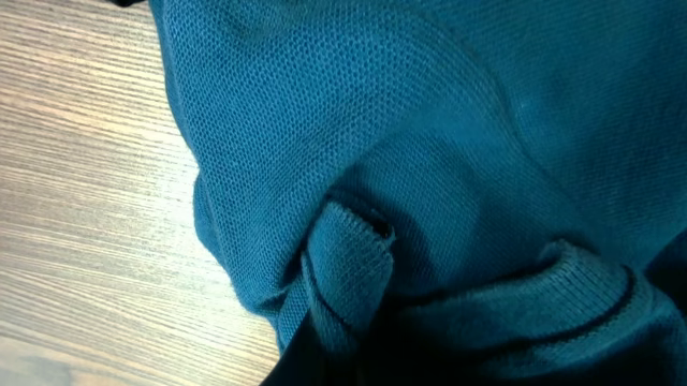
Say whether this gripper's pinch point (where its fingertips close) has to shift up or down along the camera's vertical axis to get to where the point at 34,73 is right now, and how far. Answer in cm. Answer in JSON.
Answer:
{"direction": "up", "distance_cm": 8.8}

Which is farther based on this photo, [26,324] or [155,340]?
[26,324]

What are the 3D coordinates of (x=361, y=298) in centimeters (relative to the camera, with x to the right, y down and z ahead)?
(0.4, 2.2, 7.5)

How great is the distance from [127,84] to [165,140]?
0.028 m

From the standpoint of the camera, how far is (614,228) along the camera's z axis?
0.413 feet

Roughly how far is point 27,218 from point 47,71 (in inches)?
4.07

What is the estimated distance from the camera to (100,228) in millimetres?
199

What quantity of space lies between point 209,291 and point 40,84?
0.134 m

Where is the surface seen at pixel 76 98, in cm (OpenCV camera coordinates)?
(-12.2, -4.4, 15.7)

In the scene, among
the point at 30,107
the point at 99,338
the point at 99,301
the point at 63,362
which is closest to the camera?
the point at 30,107

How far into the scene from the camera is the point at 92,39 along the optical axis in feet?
0.466

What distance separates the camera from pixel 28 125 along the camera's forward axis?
0.170m

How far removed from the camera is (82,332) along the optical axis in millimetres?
260

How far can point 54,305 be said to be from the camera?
247mm

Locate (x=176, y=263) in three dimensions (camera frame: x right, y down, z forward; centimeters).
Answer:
(-9.7, 4.0, 20.2)

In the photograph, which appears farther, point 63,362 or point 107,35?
point 63,362

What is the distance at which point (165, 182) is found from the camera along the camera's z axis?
0.173 metres

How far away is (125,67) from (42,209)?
0.116m

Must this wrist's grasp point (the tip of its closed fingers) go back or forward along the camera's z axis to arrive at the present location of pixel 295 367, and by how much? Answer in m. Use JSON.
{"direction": "back", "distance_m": 0.035}

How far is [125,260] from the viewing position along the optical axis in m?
0.209

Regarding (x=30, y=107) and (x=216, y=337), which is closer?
(x=30, y=107)

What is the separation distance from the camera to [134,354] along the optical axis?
26.2cm

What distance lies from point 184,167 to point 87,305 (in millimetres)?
154

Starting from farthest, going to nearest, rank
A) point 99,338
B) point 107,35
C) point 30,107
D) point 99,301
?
1. point 99,338
2. point 99,301
3. point 30,107
4. point 107,35

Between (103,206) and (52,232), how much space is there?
0.166ft

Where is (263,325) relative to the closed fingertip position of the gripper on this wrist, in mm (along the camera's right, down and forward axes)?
(-49, 48, 121)

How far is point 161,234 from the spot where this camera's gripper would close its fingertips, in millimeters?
140
